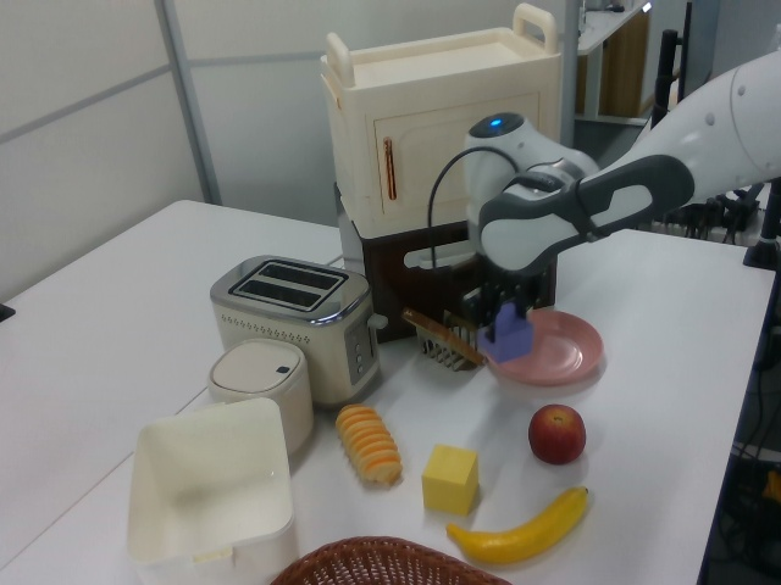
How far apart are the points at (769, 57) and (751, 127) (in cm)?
6.4
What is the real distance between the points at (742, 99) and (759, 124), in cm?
2.8
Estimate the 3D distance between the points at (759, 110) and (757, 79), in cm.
2.8
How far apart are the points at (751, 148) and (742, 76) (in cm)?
6.5
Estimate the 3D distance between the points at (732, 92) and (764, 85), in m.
0.03
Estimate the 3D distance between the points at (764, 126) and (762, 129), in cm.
0.4
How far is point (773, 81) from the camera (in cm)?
63.4
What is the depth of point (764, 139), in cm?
64.7
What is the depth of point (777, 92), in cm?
62.9
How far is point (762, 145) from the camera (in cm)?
65.1
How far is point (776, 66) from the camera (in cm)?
63.7
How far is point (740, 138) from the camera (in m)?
0.66
